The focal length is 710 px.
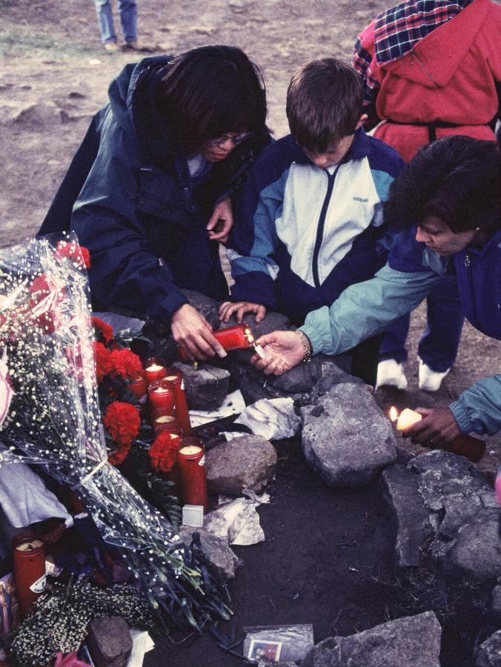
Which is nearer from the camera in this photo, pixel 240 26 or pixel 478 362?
pixel 478 362

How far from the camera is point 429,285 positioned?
301 cm

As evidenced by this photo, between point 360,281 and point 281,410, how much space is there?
72 cm

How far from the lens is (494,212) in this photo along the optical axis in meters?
2.38

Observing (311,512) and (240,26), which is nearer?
(311,512)

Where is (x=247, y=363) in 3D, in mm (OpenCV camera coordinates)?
(-12, 138, 3279)

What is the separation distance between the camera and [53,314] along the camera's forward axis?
2277 mm

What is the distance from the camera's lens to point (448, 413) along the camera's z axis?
2.72 m

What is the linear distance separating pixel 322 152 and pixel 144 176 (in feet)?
2.48

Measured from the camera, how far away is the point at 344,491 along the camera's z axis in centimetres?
279

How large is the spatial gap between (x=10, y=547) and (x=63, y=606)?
29 cm

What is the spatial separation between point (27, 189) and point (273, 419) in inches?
178

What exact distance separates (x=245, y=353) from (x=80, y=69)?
6.93 m

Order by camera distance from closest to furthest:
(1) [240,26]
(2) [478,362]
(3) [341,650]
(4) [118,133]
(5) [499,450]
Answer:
(3) [341,650], (4) [118,133], (5) [499,450], (2) [478,362], (1) [240,26]

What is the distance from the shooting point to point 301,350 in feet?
10.3

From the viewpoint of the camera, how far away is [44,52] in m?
9.39

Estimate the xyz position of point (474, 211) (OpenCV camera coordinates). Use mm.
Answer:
(743, -404, 2361)

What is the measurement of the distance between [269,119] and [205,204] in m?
4.84

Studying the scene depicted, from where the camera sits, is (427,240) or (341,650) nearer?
(341,650)

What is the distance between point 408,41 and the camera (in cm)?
336

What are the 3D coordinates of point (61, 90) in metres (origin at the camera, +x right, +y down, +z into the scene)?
(-2.21, -2.84, 8.30)

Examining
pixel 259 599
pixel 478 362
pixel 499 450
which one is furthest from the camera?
pixel 478 362

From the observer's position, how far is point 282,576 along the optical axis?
2457mm
